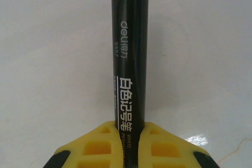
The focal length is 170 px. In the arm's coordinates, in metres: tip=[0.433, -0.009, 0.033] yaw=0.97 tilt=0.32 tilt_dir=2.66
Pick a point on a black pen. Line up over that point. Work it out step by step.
Black pen: at (129, 55)
Going straight down, the gripper lands at: (131, 132)
Gap right in the picture ≈ 0.000 m
Gap up in the picture ≈ 0.044 m
Picture right, in the arm's axes = (cos(yaw), sin(yaw)) = (cos(0.97), sin(0.97)) = (0.565, 0.825)
Picture up, in the arm's axes = (-sin(yaw), cos(yaw)) = (-0.825, 0.565)
Move = gap right × picture right + gap up × picture up = 0.000 × (0.565, 0.825) + 0.044 × (-0.825, 0.565) = (-0.036, 0.025) m
Target = tip + move = (0.433, -0.009) + (-0.036, 0.025) = (0.397, 0.016) m
Distance to move = √((-0.036)² + 0.025²) = 0.044 m
Lined up before moving (within 0.02 m)? 0.044 ≥ 0.02, so no
